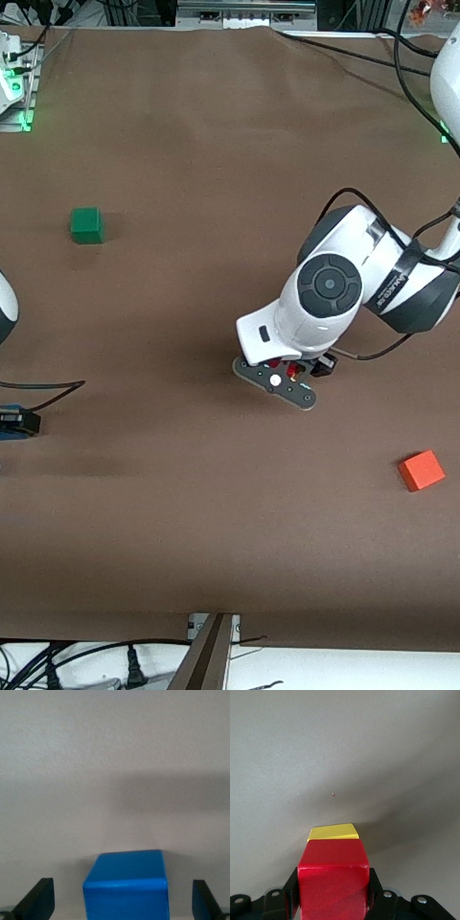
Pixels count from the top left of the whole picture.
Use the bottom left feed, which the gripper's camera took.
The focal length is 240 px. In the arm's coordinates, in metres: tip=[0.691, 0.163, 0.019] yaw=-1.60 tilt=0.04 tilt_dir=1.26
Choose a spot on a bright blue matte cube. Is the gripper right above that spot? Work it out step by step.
Bright blue matte cube: at (127, 897)
Where the gripper would land: (125, 885)
Offset right in the picture ≈ 0.003 m
Offset up in the picture ≈ 0.002 m
Picture right, in the arm's axes = (cos(yaw), sin(yaw)) = (cos(-1.60), sin(-1.60)) = (-0.029, -1.000)
Picture up, in the arm's axes = (-sin(yaw), cos(yaw)) = (1.000, -0.029)
Move = offset right × picture right + offset up × picture up = 0.003 × (-0.029, -1.000) + 0.002 × (1.000, -0.029) = (0.002, -0.003) m
Goal = tip + move = (0.691, 0.163) + (0.002, -0.003) = (0.693, 0.160) m
Distance to move = √(0.002² + (-0.003)²) = 0.004 m
Lined up (within 0.02 m)? 0.004 < 0.02, so yes
